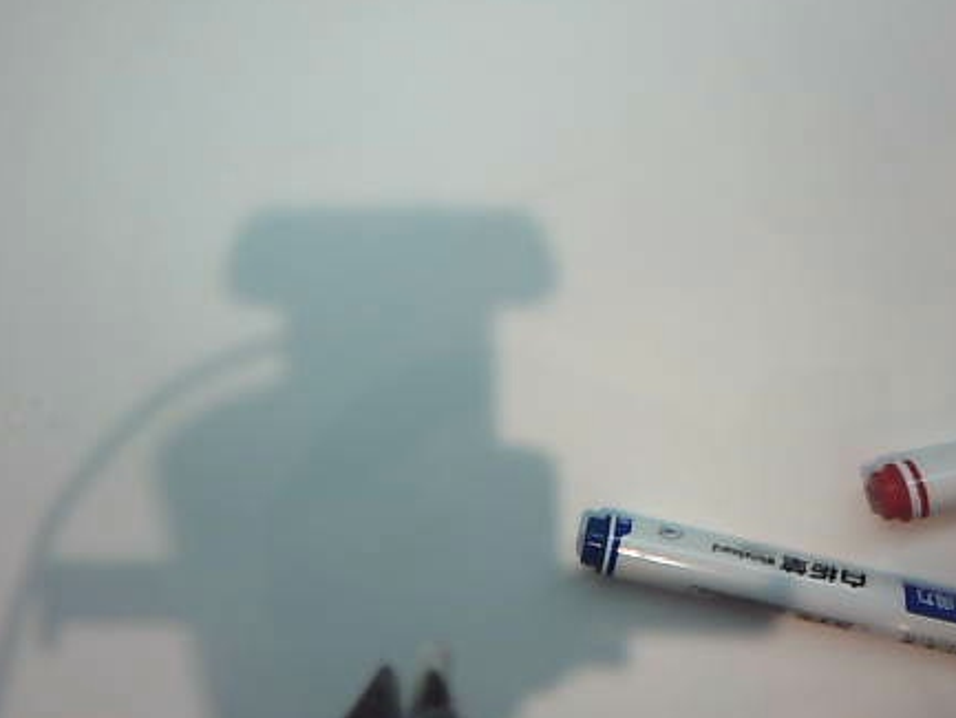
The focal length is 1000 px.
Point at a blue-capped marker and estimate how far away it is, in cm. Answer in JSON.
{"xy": [625, 546], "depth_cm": 25.4}
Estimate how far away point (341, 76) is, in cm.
28.8
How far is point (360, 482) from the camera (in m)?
0.275
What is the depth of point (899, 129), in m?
0.277
